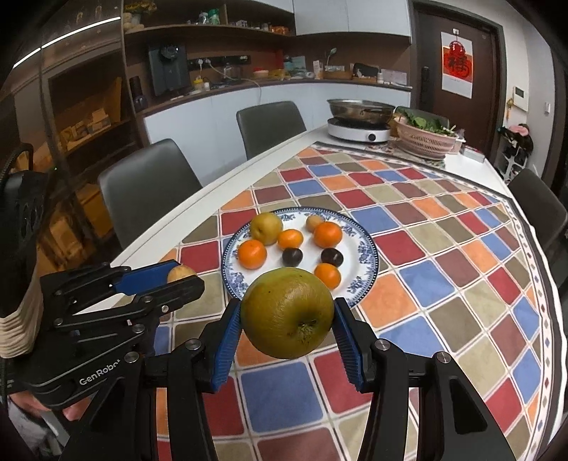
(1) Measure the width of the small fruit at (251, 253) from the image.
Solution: 3.9 cm
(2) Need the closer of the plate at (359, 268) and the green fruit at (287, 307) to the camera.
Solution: the green fruit
